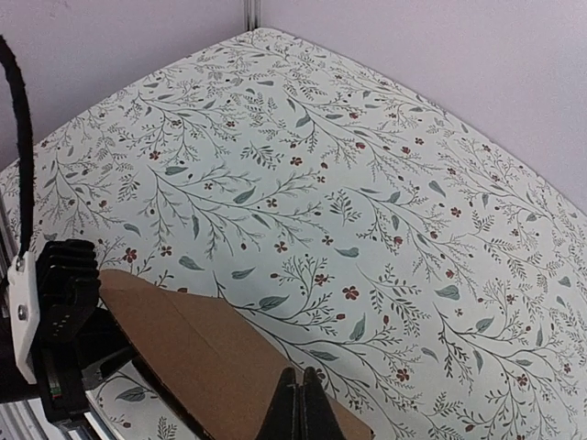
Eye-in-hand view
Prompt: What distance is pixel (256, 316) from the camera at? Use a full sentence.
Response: Pixel (256, 316) has a depth from the camera of 30 cm.

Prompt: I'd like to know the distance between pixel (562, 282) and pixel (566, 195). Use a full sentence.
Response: The distance from pixel (562, 282) to pixel (566, 195) is 21 cm.

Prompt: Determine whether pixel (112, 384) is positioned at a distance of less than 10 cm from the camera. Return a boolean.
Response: False

